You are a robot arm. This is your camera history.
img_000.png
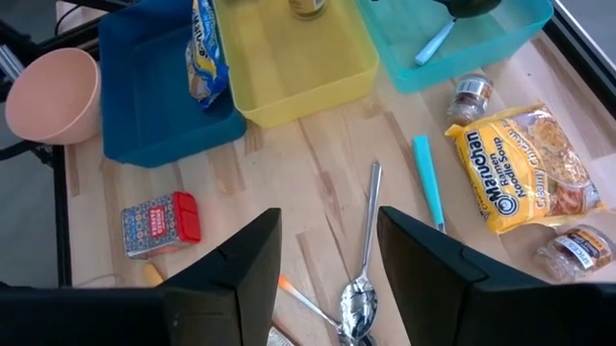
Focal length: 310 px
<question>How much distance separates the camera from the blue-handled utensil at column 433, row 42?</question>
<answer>17.0 in.</answer>
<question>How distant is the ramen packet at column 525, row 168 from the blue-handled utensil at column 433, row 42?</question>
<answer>8.3 in.</answer>
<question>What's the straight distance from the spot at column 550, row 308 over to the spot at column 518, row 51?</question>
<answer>18.8 in.</answer>
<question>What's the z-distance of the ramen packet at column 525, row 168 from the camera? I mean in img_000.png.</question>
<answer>13.0 in.</answer>
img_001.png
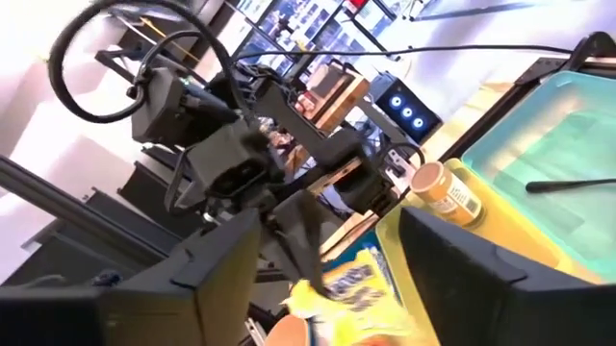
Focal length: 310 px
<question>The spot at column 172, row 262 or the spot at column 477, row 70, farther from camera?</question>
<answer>The spot at column 477, row 70.</answer>
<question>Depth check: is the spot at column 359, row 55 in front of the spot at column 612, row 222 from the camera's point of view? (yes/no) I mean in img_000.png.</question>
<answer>No.</answer>
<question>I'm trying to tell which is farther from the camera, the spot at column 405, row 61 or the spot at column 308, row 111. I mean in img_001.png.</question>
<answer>The spot at column 405, row 61.</answer>
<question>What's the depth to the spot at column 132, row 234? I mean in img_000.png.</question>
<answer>15.1 in.</answer>
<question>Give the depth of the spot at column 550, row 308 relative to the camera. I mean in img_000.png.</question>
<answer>1.7 in.</answer>
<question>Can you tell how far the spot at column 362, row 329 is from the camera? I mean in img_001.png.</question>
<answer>7.4 in.</answer>
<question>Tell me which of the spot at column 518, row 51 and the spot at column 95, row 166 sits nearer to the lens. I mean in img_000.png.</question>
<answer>The spot at column 518, row 51.</answer>
